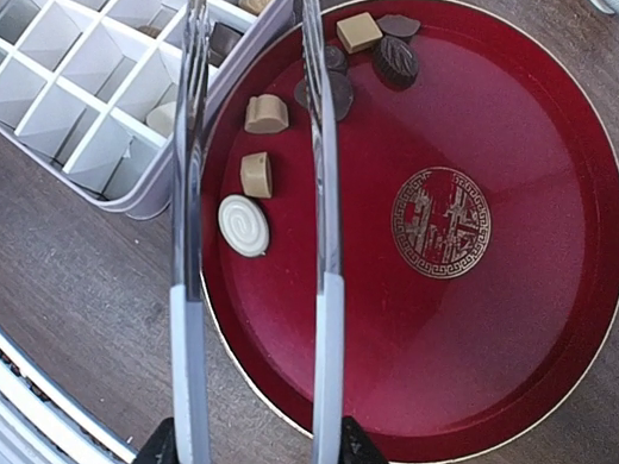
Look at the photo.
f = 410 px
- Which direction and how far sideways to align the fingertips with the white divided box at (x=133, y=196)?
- Roughly 6.2 centimeters to the left.
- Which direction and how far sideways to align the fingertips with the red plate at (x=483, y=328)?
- Roughly 14.9 centimeters to the right.
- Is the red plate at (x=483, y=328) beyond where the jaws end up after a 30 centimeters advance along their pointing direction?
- no
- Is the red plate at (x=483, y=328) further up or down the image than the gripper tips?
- The red plate at (x=483, y=328) is further up in the image.
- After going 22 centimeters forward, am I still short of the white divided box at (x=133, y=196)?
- no
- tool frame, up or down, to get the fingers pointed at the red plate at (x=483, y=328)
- The gripper should go down.
